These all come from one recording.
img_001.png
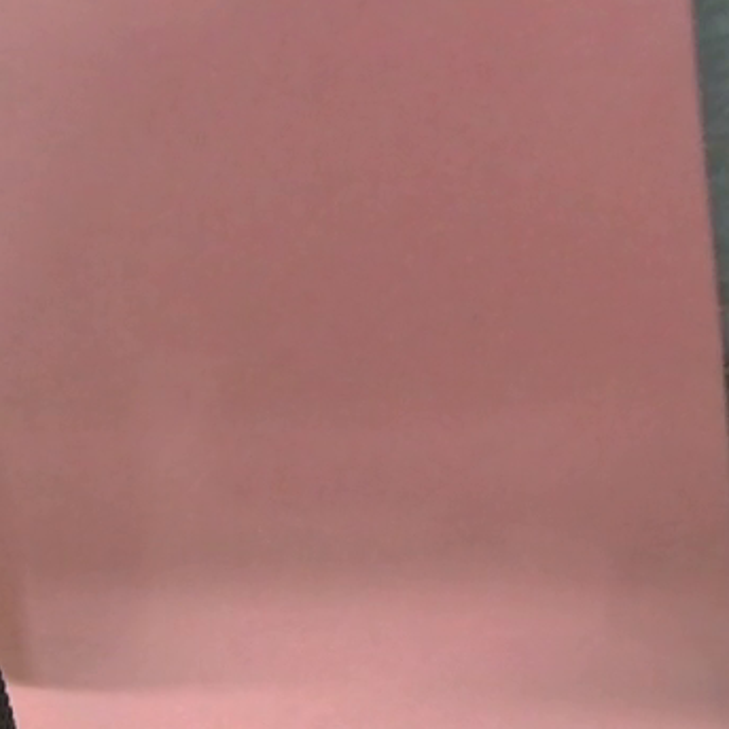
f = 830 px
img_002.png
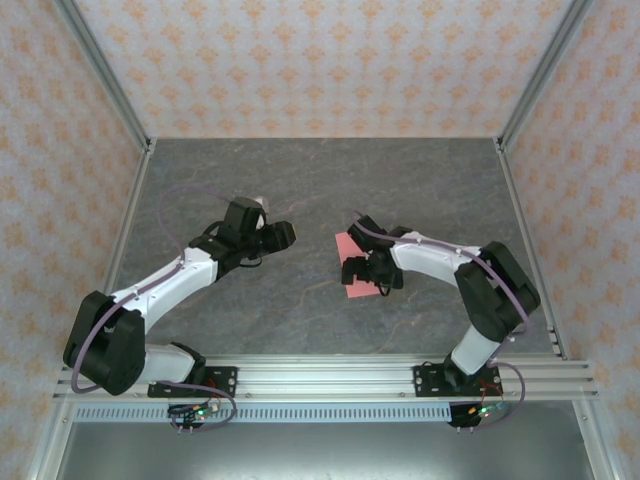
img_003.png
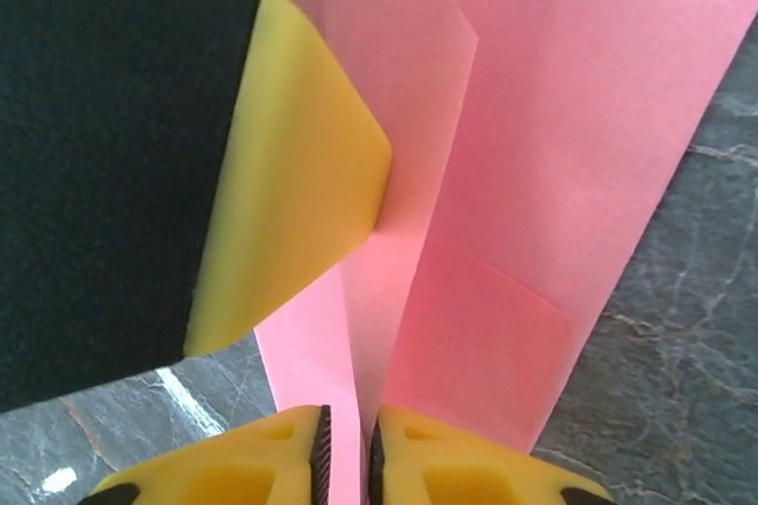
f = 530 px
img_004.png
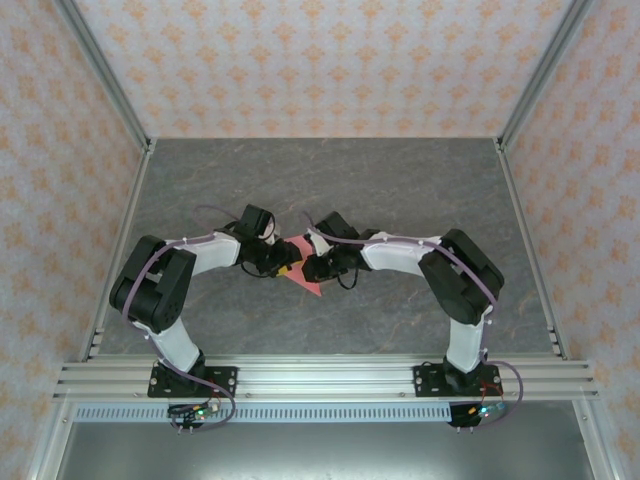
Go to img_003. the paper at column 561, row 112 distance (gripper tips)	0.065 m
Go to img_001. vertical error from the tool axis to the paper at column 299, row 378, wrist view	up 0.035 m
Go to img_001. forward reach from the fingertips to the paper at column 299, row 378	0.011 m
